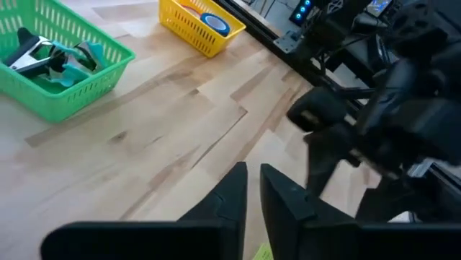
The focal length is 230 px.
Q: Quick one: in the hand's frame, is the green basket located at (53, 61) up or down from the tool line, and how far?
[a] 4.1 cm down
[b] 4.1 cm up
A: b
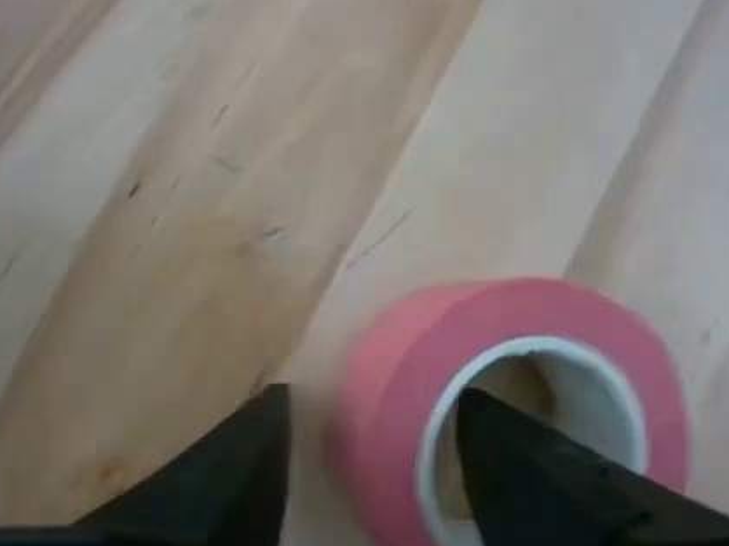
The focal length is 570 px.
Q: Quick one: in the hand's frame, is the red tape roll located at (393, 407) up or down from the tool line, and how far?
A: 0.8 cm up.
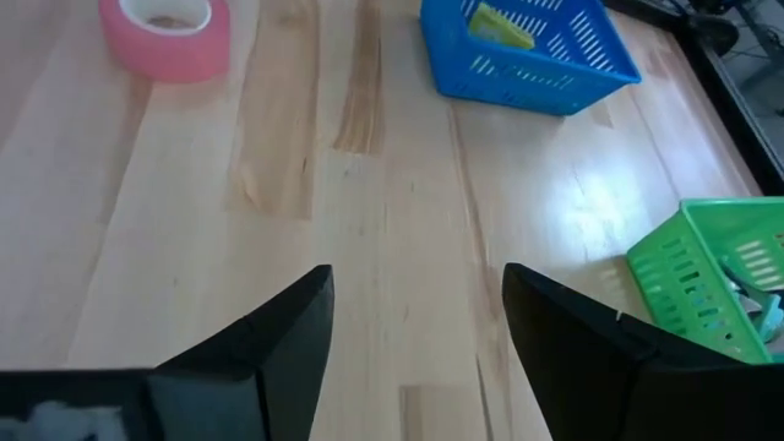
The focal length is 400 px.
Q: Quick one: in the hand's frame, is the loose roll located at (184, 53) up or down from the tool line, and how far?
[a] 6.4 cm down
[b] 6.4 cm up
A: b
